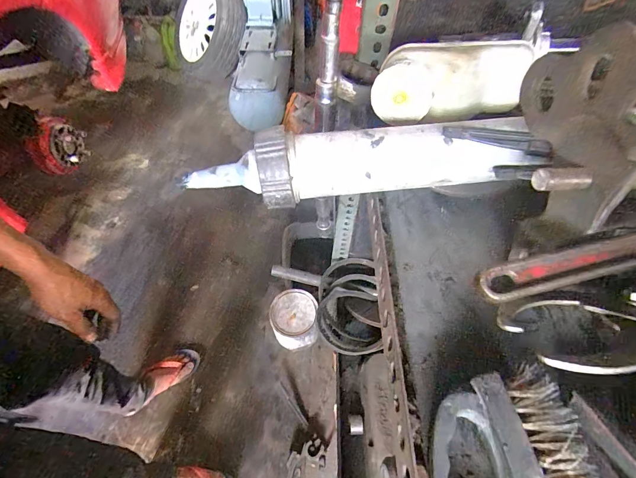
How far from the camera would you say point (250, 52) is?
5.561 ft

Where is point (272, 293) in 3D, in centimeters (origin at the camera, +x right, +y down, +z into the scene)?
(-17.8, 21.5, 129.3)

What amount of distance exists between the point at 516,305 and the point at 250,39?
186.9 centimetres

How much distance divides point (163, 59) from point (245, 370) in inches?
76.51

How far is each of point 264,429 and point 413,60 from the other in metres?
1.099

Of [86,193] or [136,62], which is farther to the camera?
[136,62]

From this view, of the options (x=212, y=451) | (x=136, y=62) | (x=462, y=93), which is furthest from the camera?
(x=136, y=62)

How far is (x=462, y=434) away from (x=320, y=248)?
3.928 ft

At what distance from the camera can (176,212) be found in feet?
4.951

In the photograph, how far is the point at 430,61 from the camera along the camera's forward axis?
0.292 meters

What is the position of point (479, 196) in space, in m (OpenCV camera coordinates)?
(0.160, -0.042, 0.325)

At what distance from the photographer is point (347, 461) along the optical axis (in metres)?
0.599

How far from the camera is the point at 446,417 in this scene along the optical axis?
19.1 centimetres

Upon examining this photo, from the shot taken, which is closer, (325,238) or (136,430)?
(136,430)

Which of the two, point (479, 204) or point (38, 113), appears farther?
point (38, 113)

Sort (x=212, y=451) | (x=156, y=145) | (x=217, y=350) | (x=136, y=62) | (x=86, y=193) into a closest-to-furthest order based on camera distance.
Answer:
(x=212, y=451) → (x=217, y=350) → (x=86, y=193) → (x=156, y=145) → (x=136, y=62)

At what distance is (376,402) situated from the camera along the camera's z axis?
0.607 m

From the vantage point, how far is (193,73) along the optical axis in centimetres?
200.8

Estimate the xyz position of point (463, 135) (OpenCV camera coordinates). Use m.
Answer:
(0.117, -0.083, 0.264)

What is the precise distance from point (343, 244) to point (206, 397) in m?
0.768

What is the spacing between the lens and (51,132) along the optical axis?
107.9 centimetres

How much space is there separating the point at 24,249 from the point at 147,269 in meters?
1.028

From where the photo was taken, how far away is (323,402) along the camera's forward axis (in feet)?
3.588
